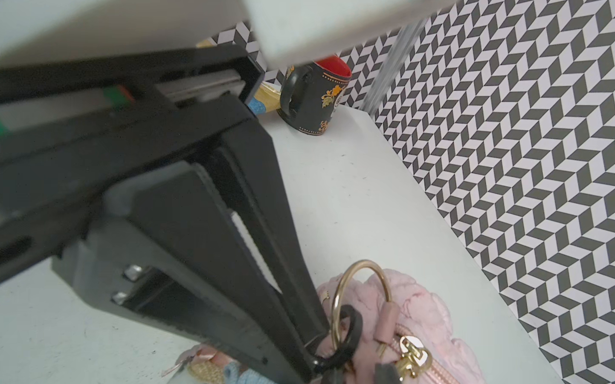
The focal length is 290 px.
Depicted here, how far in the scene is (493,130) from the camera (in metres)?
0.501

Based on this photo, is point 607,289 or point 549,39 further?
point 549,39

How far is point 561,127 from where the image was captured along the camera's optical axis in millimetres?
418

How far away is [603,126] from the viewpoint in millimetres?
376

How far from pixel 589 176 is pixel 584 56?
16.7cm

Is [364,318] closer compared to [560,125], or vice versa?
[364,318]

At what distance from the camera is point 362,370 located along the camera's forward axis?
9.0 centimetres

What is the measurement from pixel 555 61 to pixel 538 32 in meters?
0.057

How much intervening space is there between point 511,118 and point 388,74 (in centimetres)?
30.4

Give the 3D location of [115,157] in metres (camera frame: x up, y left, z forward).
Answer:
(0.007, 0.042, 0.067)

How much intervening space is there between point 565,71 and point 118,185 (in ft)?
1.930

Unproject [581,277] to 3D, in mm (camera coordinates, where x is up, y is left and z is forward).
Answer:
(-118, -404, 380)

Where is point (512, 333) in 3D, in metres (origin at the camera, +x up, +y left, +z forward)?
(-0.212, -0.330, 0.421)

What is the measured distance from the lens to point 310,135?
56.9cm

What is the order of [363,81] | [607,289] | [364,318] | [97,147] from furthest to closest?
[363,81]
[607,289]
[364,318]
[97,147]

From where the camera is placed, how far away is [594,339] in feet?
1.200

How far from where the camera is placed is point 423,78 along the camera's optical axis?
63.0cm

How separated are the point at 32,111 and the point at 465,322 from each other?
48.0cm

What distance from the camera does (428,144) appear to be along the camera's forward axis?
61.1 cm

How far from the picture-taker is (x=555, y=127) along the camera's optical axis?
1.396ft

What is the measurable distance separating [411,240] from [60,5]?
1.615ft

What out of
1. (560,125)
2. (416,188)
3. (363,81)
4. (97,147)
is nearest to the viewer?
(97,147)

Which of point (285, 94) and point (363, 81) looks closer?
point (285, 94)
